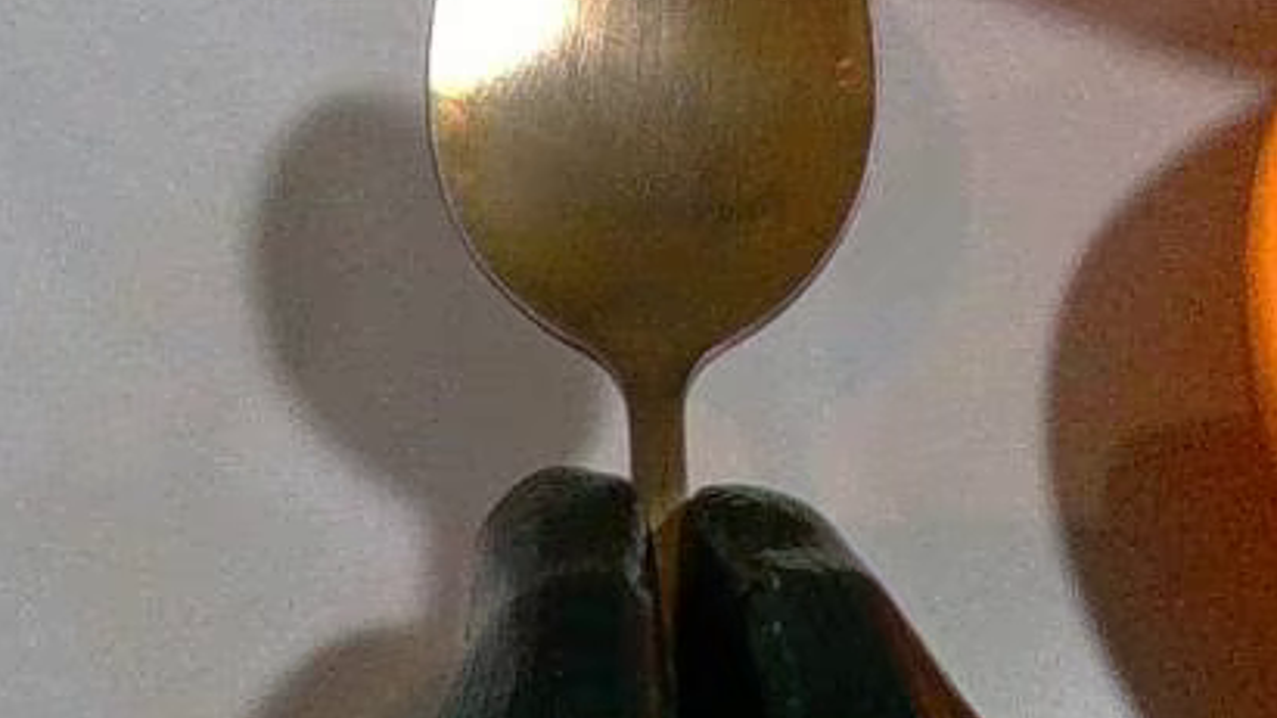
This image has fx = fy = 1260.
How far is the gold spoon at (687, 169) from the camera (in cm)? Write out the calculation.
Physical size: about 4.1 cm
Edge pixels: (431, 54), (833, 235)
Size in the image = sqrt((833 - 431)^2 + (235 - 54)^2) = 441 px
Distance = focal length * physical size / size in the image = 1260 * 4.1 / 441 = 11.7 cm
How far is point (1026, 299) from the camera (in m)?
0.132
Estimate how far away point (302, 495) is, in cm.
12.0
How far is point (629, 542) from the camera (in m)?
0.092
